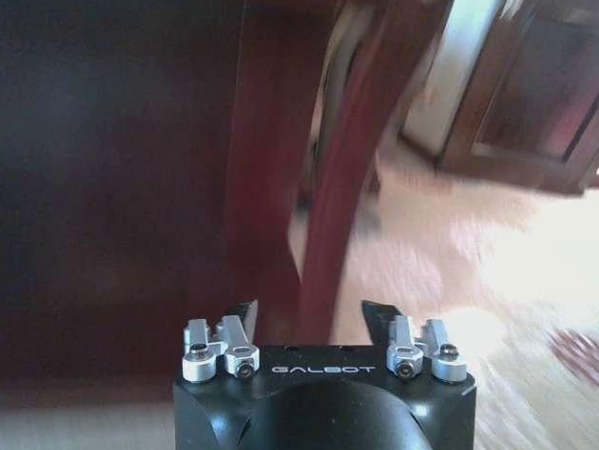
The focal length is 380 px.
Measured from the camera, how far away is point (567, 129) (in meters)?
1.814

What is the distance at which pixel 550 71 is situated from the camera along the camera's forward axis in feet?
5.349

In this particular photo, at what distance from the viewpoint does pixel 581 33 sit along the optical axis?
5.045 feet

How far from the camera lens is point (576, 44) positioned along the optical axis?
5.112ft

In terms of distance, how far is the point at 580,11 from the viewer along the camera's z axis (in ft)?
4.888

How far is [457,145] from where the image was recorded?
1807 mm

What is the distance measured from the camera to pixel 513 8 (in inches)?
58.73

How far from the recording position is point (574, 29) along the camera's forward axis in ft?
5.005
